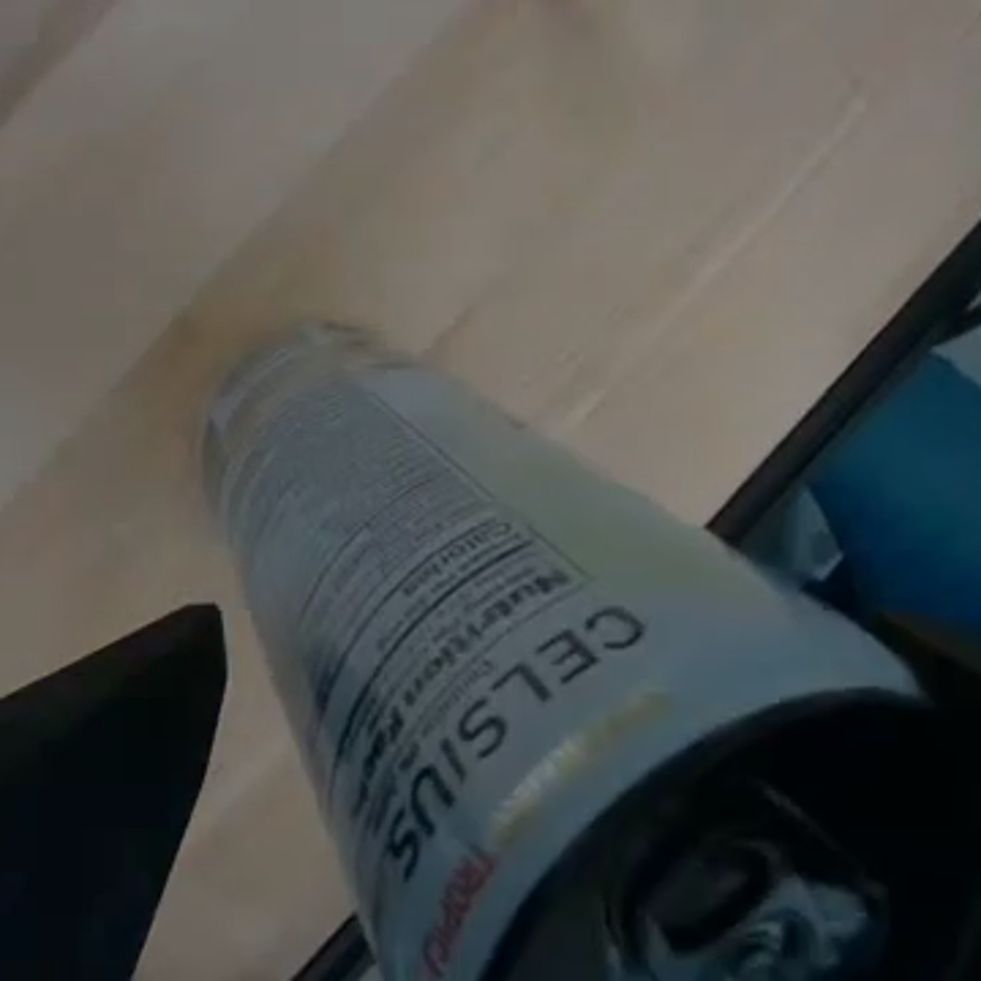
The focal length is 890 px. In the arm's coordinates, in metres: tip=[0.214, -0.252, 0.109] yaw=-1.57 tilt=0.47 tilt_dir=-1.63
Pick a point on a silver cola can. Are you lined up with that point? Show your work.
Silver cola can: pixel (543, 658)
Going straight down, the gripper lands at: (561, 652)
Gap right in the picture ≈ -0.019 m
Gap up in the picture ≈ 0.020 m
Picture right, in the arm's axes = (cos(yaw), sin(yaw)) = (cos(-1.57), sin(-1.57)) = (0.001, -1.000)
Picture up, in the arm's axes = (-sin(yaw), cos(yaw)) = (1.000, 0.001)
Move = gap right × picture right + gap up × picture up = -0.019 × (0.001, -1.000) + 0.020 × (1.000, 0.001) = (0.020, 0.019) m
Goal = tip + move = (0.214, -0.252) + (0.020, 0.019) = (0.234, -0.233) m
Length of the move = √(0.020² + 0.019²) = 0.028 m
Lined up (within 0.02 m)? 0.028 ≥ 0.02, so no
